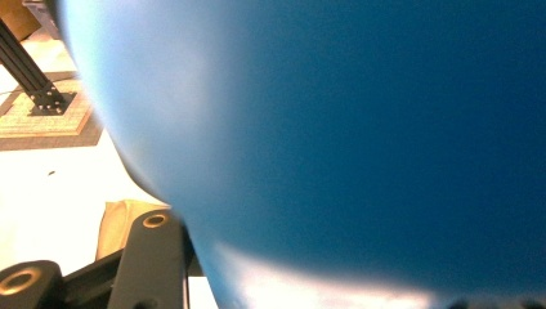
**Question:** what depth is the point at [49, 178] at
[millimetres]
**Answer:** 1162

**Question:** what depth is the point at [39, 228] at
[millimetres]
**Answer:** 336

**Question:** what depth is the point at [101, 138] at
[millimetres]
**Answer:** 1309

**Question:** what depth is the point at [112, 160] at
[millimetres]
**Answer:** 1226

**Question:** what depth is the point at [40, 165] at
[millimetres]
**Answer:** 1210

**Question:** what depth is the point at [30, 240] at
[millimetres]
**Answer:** 318

